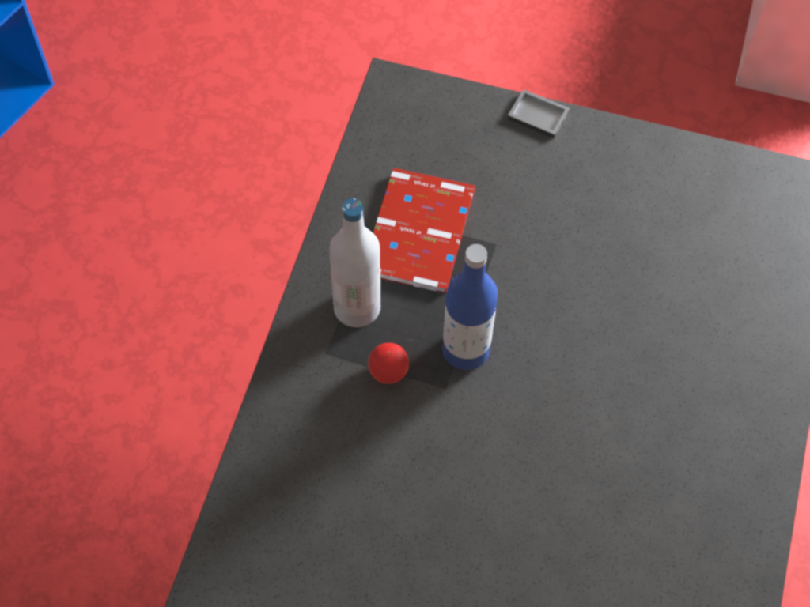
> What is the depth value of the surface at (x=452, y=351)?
2.12 m.
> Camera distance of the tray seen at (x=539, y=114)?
2.40 m.
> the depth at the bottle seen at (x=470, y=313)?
2.00 m.
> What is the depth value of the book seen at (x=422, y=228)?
2.27 m.
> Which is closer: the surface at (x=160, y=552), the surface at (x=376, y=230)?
The surface at (x=376, y=230).
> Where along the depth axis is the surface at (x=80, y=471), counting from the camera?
2.73 m.
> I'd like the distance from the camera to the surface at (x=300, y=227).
3.01 m.
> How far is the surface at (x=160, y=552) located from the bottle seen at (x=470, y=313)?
0.99 m.
